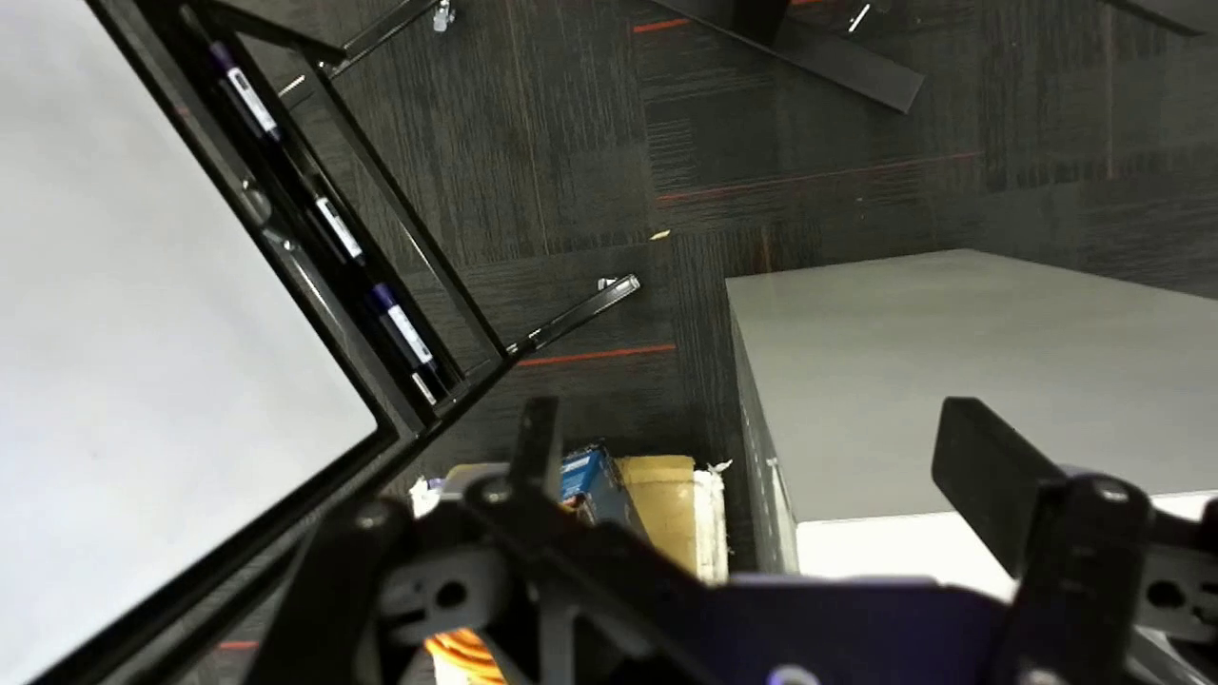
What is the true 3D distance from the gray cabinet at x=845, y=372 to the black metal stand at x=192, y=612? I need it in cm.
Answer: 53.3
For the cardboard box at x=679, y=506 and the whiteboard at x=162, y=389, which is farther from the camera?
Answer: cardboard box
